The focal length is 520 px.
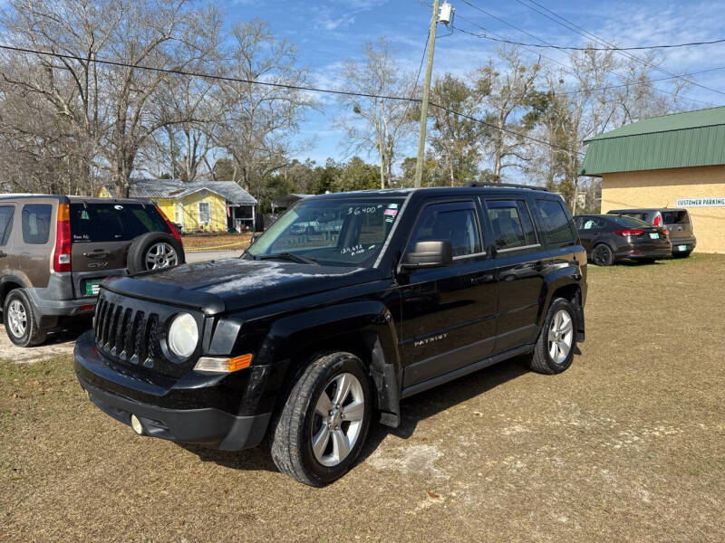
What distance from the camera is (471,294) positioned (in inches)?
164

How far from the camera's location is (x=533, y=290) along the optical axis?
487 centimetres

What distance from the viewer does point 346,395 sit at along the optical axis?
11.0 feet

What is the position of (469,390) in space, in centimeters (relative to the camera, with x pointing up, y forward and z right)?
(-113, 497, 102)

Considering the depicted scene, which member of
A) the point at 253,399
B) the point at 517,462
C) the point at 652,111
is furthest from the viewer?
the point at 652,111

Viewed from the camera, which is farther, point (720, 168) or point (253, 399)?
point (720, 168)

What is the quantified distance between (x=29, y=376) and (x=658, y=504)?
5.50 m

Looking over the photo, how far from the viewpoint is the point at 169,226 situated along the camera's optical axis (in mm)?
7219

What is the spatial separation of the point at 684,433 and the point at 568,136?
47.8m

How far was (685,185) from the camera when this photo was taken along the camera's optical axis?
21.0 metres

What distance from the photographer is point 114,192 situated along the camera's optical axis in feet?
110

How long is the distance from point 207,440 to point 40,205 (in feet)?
15.6

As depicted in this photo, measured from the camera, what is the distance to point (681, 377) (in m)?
5.29

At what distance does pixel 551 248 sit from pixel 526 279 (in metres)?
0.68

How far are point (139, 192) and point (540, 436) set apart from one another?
40901 millimetres

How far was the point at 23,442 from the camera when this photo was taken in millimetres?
3834

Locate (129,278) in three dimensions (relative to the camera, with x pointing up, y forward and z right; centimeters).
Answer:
(-5, 355, -158)

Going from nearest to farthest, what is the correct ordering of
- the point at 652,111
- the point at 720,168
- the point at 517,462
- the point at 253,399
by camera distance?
the point at 253,399
the point at 517,462
the point at 720,168
the point at 652,111

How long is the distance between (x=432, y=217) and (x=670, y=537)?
97.5 inches

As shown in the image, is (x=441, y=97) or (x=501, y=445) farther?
(x=441, y=97)

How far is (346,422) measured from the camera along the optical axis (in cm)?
344

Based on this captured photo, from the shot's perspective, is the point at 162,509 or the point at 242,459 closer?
the point at 162,509

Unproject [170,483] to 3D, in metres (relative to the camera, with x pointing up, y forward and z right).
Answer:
(-1.33, 3.28, -1.20)
